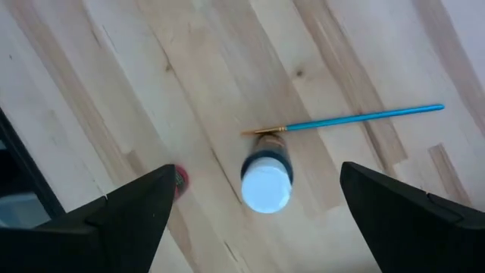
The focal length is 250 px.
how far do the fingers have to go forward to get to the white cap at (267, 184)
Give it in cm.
1.6 cm
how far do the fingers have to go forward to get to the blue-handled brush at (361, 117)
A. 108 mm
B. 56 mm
A
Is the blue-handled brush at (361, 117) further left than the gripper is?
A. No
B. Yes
A
